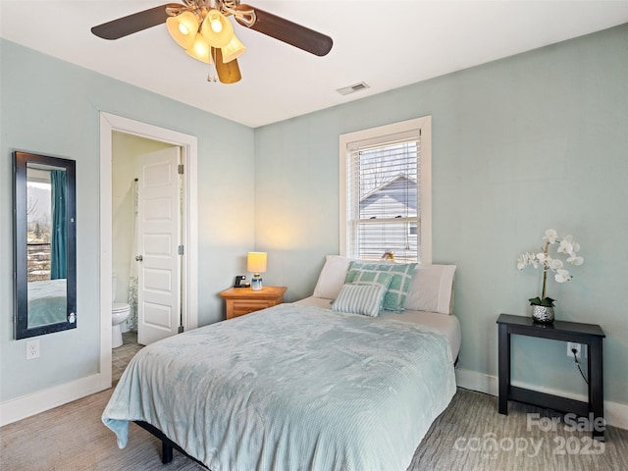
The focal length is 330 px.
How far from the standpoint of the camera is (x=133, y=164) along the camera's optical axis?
4.37 metres

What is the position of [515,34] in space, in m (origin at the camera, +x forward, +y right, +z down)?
(2.25, 1.39, -1.38)

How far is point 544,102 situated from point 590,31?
0.48m

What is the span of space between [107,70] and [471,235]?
3315mm

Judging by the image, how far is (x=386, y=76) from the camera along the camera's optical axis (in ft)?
9.31

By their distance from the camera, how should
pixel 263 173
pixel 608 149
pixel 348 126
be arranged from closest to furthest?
1. pixel 608 149
2. pixel 348 126
3. pixel 263 173

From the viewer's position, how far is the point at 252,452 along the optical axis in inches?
50.0

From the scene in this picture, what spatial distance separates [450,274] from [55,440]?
9.76ft

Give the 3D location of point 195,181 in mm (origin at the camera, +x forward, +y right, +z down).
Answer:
(3518, -1269, -584)

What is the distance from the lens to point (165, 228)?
142 inches

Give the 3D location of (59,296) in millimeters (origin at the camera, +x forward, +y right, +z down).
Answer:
(2508, -1948, 469)

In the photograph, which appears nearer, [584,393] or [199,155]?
[584,393]

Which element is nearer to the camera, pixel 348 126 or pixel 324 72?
pixel 324 72

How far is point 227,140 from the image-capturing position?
389cm

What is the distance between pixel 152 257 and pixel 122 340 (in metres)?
1.10

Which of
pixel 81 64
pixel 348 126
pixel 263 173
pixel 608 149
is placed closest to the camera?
pixel 608 149

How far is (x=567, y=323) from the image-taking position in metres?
2.25

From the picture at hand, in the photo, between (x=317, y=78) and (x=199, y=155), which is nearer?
(x=317, y=78)

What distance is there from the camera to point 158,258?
3.67 metres

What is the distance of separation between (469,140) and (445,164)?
10.0 inches

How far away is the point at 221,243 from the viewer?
3.81m

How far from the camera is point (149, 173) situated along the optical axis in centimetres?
378

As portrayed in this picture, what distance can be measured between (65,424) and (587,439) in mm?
3381
